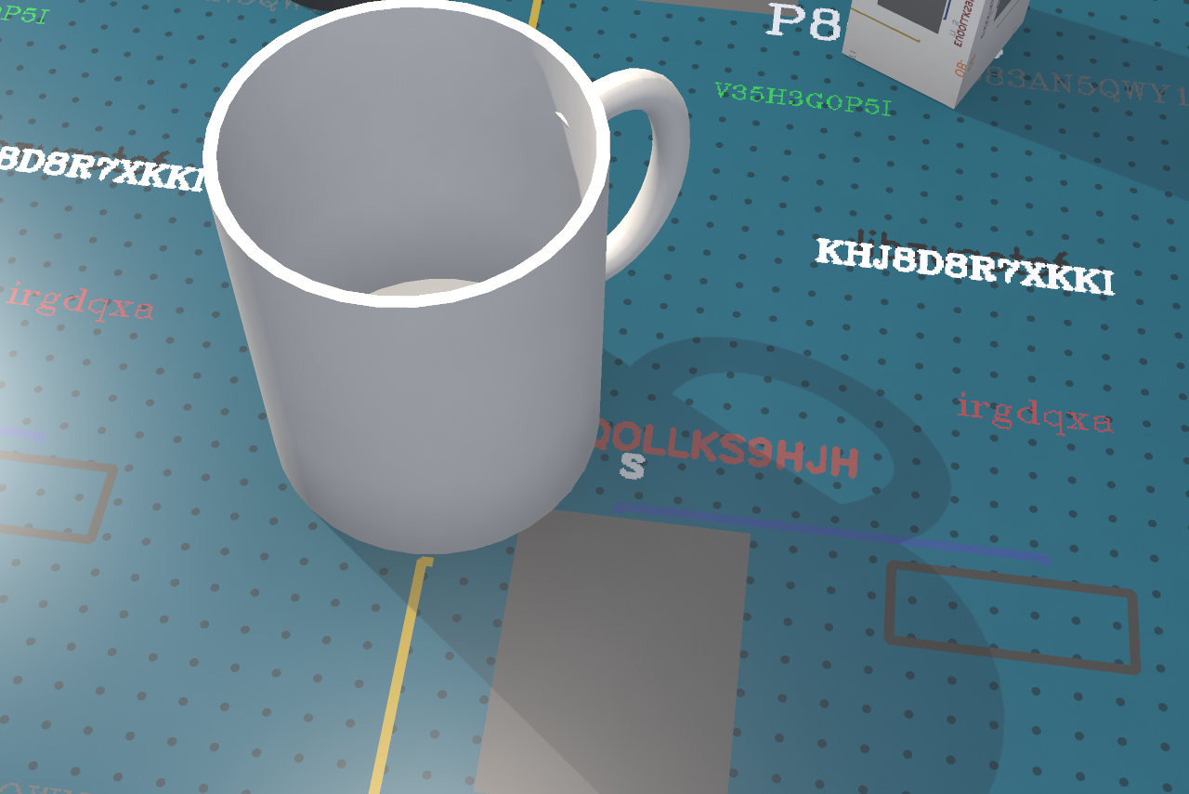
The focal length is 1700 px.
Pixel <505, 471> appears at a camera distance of 42.2 centimetres.
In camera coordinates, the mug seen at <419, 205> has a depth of 46.3 centimetres.
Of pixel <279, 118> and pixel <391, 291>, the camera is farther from pixel <391, 291>.
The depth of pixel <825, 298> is 49.5 centimetres.
